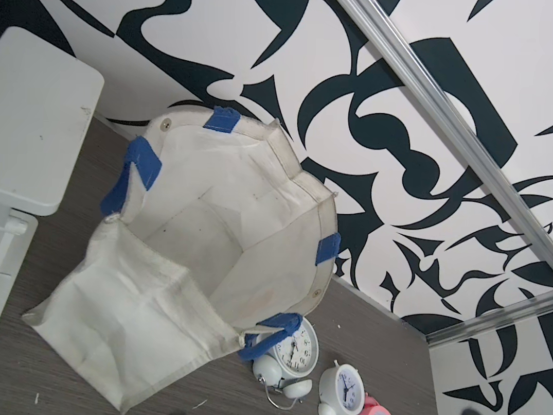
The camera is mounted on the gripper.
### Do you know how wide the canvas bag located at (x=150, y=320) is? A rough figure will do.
about 8 in

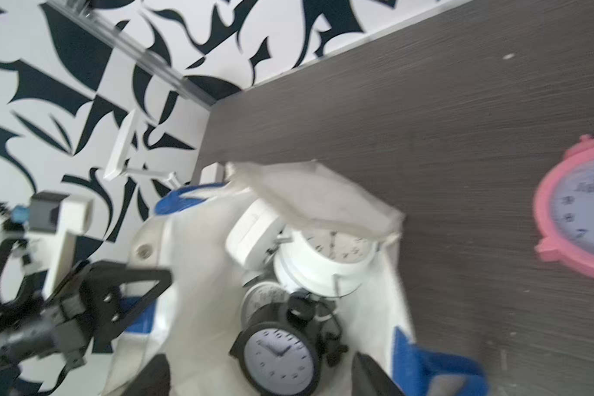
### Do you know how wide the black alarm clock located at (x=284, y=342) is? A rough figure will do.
about 5 in

